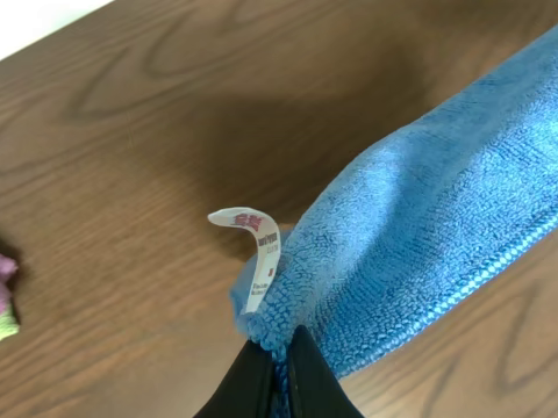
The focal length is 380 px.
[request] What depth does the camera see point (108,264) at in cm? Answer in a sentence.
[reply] From where the picture was taken, point (108,264) is about 36.0 centimetres away.
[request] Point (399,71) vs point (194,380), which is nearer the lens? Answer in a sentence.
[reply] Checking point (399,71) against point (194,380), the one with less depth is point (194,380).
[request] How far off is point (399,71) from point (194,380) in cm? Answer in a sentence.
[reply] The distance of point (194,380) from point (399,71) is about 38.8 centimetres.
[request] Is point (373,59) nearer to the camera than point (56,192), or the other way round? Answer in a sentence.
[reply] Of the two, point (56,192) and point (373,59), the one nearest the camera is point (56,192).
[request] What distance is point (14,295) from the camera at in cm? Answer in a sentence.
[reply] Along the camera's viewing axis, point (14,295) is 34.8 centimetres out.
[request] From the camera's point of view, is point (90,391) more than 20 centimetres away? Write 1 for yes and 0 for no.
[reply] 1
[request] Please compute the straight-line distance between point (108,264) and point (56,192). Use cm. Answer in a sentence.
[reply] Between point (108,264) and point (56,192), the distance is 9.4 centimetres.
